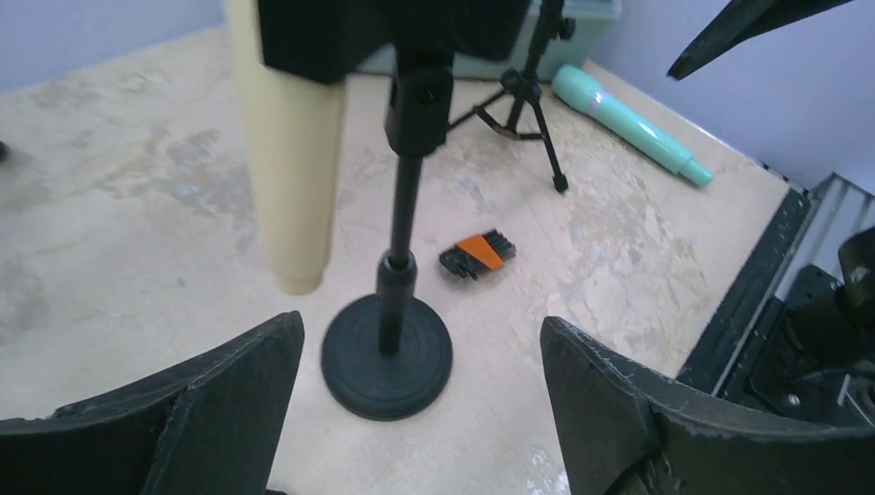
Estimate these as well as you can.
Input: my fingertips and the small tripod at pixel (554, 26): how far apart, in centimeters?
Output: around 38.0 centimeters
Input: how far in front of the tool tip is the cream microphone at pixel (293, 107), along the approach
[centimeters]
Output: around 3.4 centimeters
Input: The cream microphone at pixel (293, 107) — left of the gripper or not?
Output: yep
